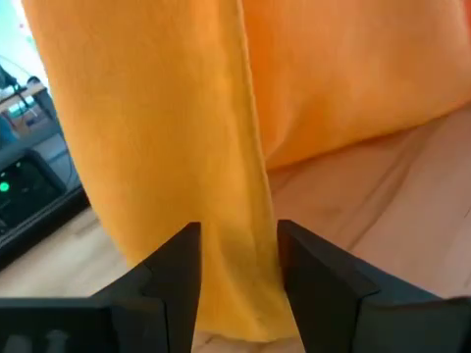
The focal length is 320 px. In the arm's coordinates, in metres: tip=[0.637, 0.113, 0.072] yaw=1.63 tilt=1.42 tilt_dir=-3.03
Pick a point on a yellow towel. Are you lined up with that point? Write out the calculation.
Yellow towel: at (212, 88)
Spot straight below the gripper: (237, 235)
Error right in the image ≈ 0.009 m (as if seen from straight overhead; perspective puts the point's pixel left of the landing spot)
Error up in the image ≈ 0.009 m
Image right, in the arm's axes = (cos(yaw), sin(yaw)) = (cos(1.63), sin(1.63)) = (-0.059, 0.998)
Image up, in the arm's axes = (-sin(yaw), cos(yaw)) = (-0.998, -0.059)
Move = error right · image right + error up · image up = 0.009 · (-0.059, 0.998) + 0.009 · (-0.998, -0.059) = (-0.010, 0.008) m
New position = tip + move = (0.637, 0.113) + (-0.010, 0.008) = (0.627, 0.121) m
Length of the move = √((-0.010)² + 0.008²) = 0.013 m
Lined up (within 0.02 m)? 0.013 < 0.02, so yes
